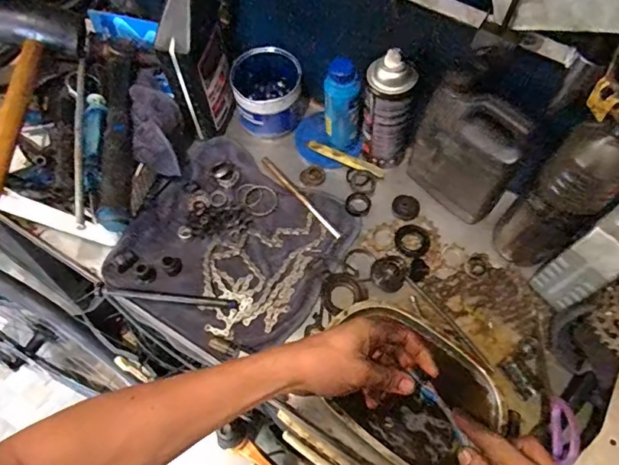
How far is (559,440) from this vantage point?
1.627ft

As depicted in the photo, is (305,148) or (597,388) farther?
(305,148)

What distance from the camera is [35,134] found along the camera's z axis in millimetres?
734

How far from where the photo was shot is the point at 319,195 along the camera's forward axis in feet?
2.265

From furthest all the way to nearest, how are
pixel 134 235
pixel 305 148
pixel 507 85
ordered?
pixel 305 148, pixel 134 235, pixel 507 85

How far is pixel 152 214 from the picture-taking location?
0.663m

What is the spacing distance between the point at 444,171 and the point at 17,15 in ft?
2.025

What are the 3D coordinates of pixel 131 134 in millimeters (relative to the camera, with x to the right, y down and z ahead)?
(-233, -129, 630)

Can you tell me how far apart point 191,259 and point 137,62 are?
31.6 centimetres

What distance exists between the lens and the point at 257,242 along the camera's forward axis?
0.657 meters

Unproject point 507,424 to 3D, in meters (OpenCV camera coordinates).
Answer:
(0.219, 0.213, 0.533)

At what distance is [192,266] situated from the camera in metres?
0.633

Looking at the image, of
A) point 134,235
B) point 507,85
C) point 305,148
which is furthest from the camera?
point 305,148

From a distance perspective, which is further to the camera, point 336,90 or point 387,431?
point 336,90

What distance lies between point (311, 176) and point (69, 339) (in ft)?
2.589

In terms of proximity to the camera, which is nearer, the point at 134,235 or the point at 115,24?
the point at 134,235

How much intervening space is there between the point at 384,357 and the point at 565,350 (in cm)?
23.2

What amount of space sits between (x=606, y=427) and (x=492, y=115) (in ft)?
1.166

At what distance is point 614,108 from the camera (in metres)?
0.375

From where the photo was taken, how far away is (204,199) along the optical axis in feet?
2.258

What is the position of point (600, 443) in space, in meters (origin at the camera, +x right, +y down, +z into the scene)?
(0.303, 0.220, 0.500)

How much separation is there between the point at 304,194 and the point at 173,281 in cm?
21.9

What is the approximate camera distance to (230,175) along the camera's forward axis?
708 mm
